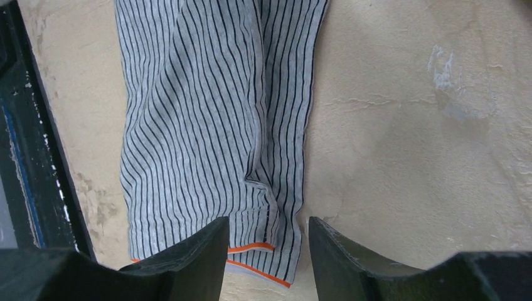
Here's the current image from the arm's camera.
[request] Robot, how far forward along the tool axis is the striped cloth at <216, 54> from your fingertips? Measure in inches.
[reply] 4.3 in
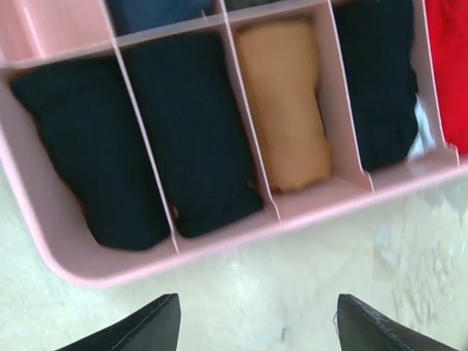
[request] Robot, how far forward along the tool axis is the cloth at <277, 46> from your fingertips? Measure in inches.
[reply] 5.7 in
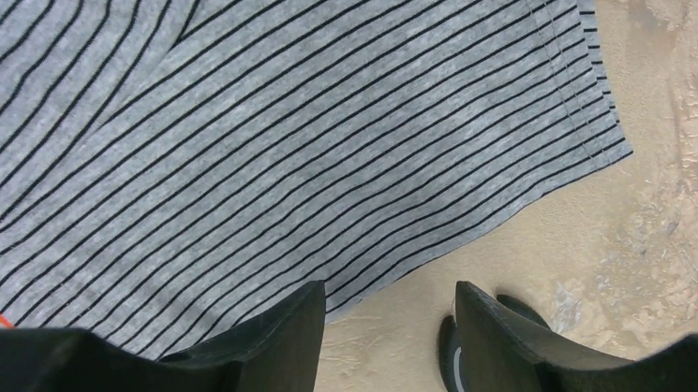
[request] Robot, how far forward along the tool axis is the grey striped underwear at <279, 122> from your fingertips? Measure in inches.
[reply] 1.5 in
